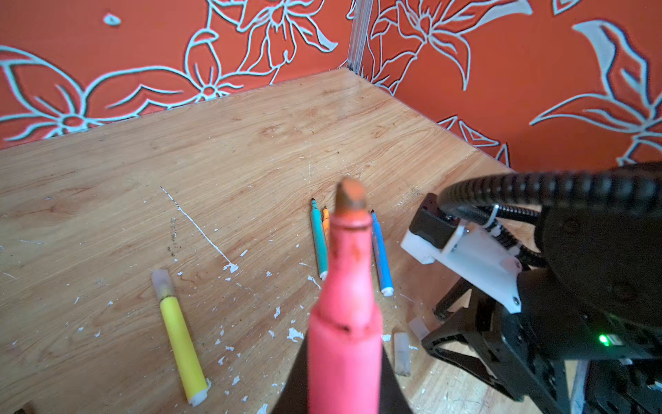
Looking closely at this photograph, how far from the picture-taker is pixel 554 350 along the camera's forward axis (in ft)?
0.514

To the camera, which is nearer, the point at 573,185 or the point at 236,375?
the point at 573,185

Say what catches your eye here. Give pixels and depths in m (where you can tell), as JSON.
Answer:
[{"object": "yellow pen", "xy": [179, 337], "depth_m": 0.224}, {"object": "pink pen", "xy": [343, 322]}, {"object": "green pen", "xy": [319, 243], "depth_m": 0.310}]

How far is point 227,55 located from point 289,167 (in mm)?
308

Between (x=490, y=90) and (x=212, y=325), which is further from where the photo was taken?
(x=490, y=90)

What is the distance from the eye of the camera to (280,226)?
331 millimetres

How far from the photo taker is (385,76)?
0.723 m

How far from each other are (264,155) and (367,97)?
0.341 metres

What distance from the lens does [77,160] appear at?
0.352 m

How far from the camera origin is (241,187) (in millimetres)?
365

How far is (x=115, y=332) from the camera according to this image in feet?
0.752

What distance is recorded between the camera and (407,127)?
55.3cm

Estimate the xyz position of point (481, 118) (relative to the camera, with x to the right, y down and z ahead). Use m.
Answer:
(0.362, -0.188, 0.581)

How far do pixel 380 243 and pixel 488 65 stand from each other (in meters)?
0.487

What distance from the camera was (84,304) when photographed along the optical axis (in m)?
0.240

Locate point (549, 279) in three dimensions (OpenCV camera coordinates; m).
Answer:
(0.145, 0.051, 0.158)

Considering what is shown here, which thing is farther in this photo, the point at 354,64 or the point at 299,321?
the point at 354,64

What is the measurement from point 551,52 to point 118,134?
808mm
